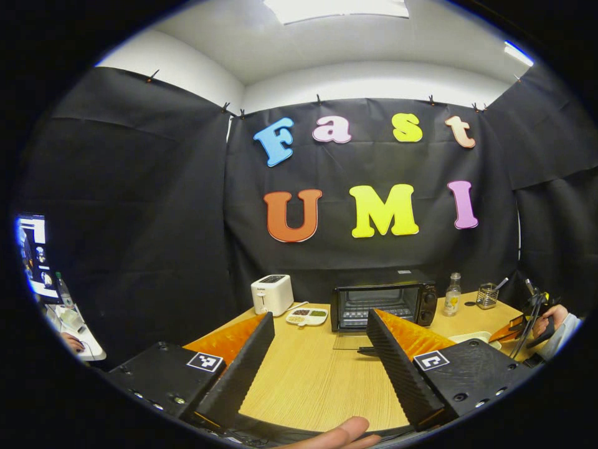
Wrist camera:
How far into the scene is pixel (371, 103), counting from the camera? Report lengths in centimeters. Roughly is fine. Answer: 99 centimeters
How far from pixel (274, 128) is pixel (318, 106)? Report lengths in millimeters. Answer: 327 millimeters
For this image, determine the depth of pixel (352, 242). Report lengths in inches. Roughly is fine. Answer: 36 inches
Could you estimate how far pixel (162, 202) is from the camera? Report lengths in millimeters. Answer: 757 millimeters
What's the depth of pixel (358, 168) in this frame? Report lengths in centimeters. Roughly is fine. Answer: 96 centimeters
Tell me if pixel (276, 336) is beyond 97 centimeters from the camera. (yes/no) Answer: no
